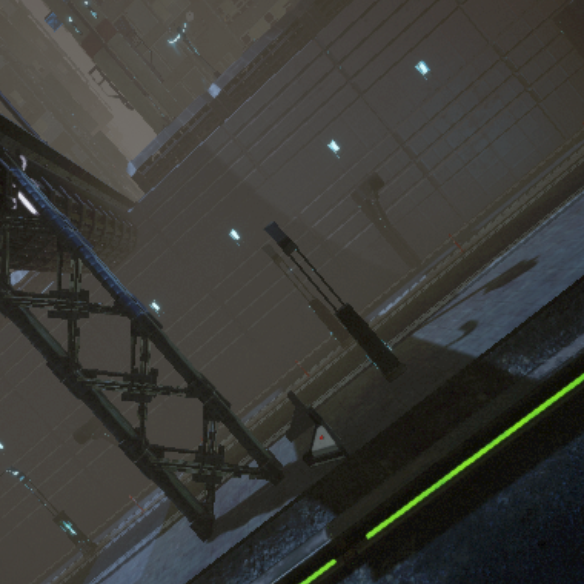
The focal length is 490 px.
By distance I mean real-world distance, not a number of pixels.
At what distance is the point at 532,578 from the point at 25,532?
27906 mm

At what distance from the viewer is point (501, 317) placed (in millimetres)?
13076

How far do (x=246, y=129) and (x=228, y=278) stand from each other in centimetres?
754

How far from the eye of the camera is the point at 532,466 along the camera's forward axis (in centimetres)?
919

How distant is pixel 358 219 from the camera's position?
26408mm

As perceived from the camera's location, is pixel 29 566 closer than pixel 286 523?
No

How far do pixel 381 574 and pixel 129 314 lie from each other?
332 inches

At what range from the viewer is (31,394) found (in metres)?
25.4

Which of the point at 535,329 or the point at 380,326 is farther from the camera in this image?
the point at 380,326

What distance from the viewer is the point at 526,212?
20.4 meters

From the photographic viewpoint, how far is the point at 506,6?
27012 mm

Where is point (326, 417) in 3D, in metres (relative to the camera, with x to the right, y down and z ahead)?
(1.02, 3.98, 15.40)

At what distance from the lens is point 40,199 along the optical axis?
12657 millimetres

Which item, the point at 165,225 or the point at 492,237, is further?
the point at 165,225

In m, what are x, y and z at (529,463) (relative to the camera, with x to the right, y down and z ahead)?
(4.22, 3.15, 9.32)

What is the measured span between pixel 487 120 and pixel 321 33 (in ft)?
30.1

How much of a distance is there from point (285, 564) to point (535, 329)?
7.60 meters

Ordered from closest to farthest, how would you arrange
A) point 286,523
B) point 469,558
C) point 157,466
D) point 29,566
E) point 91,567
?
point 469,558, point 286,523, point 157,466, point 91,567, point 29,566

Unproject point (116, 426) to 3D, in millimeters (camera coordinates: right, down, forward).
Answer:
(-4886, 3732, 12757)

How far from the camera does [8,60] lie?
118 feet

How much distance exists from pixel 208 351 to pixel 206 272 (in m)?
4.19

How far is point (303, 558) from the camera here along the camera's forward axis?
385 inches

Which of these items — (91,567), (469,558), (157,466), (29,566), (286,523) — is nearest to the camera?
(469,558)
